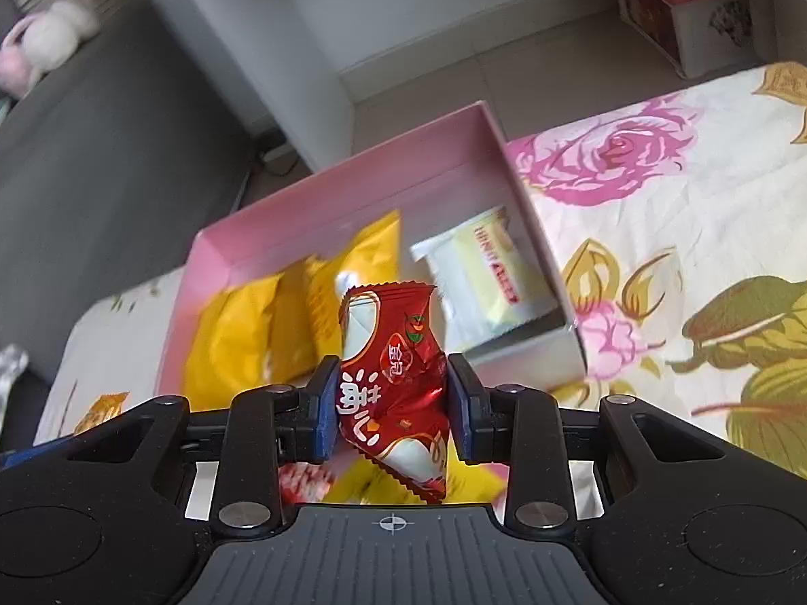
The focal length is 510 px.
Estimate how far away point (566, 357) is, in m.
0.208
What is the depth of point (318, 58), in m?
1.074
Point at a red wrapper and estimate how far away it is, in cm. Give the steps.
Pixel: (391, 411)
Endpoints: (385, 285), (395, 477)
Apparent size = √((395 - 385)² + (477 - 285)²) = 192 px
True size ≈ 4.8 cm
Depth = focal length · true size / apparent size = 510 · 4.8 / 192 = 12.8 cm
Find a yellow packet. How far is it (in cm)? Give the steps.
Pixel: (368, 261)
Endpoints: (311, 324), (398, 211)
Apparent size = √((398 - 311)² + (324 - 211)²) = 143 px
True size ≈ 8.6 cm
Depth = focal length · true size / apparent size = 510 · 8.6 / 143 = 30.7 cm
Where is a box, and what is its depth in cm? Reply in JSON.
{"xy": [444, 172], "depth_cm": 36.6}
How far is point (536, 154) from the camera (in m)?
0.342
